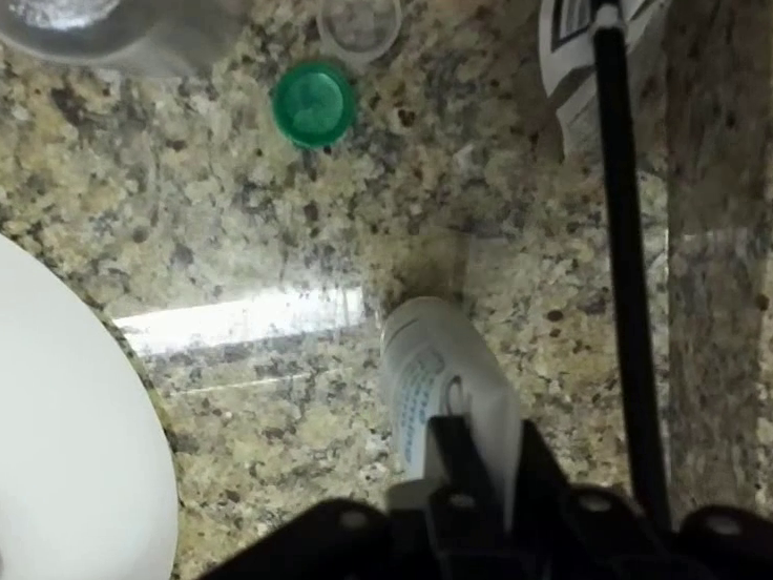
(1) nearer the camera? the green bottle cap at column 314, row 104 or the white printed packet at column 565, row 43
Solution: The white printed packet
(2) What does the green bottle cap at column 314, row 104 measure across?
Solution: About 3.1 centimetres
